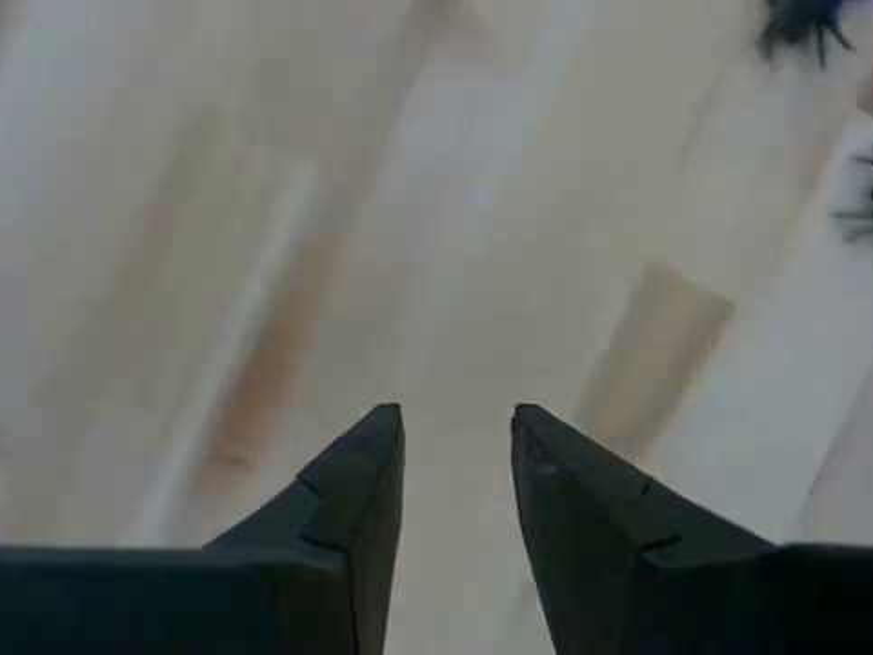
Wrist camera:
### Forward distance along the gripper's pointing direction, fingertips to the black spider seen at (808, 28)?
approx. 3.8 in

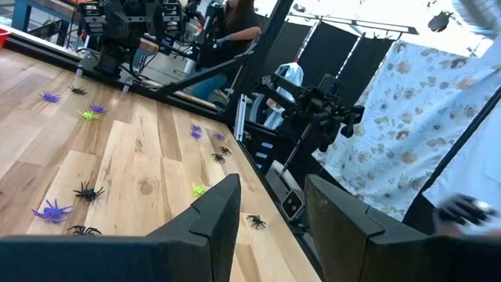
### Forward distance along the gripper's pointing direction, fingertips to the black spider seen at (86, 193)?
approx. 7.0 in

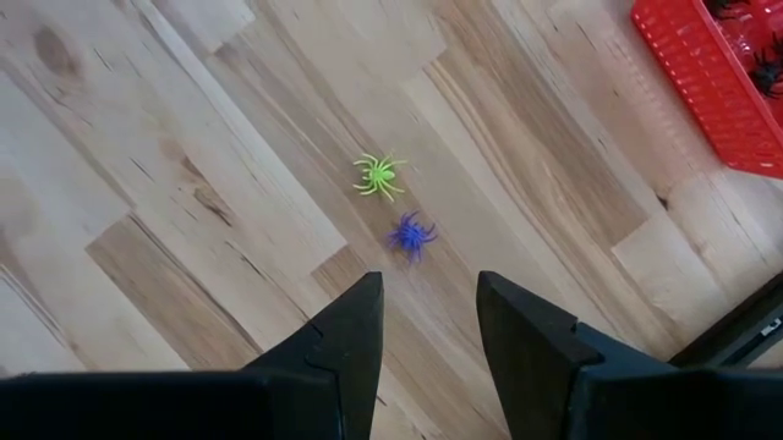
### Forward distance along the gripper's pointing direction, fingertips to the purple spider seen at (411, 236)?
approx. 5.5 in

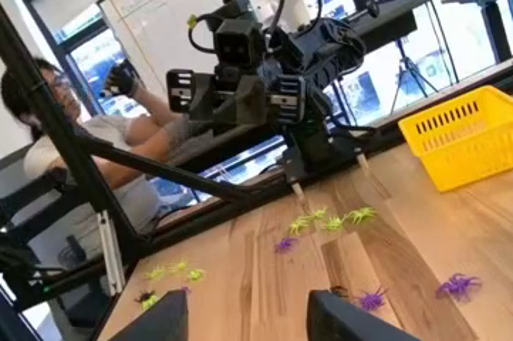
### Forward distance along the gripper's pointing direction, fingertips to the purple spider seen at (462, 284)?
approx. 9.3 in

